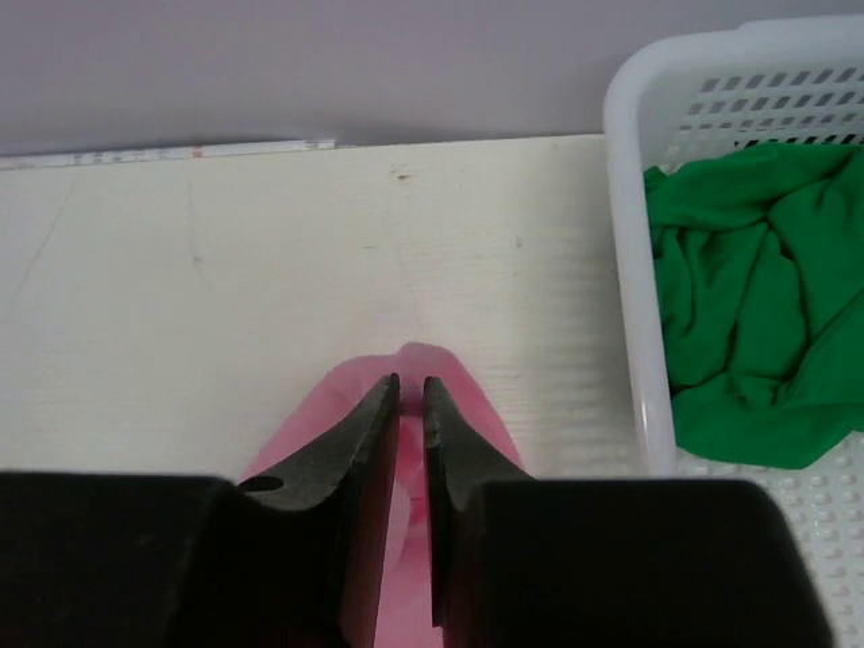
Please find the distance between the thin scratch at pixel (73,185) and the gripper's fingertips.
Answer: 0.297 meters
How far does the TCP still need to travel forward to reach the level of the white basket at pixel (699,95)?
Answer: 0.156 meters
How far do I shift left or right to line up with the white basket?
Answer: Right 0.128 meters
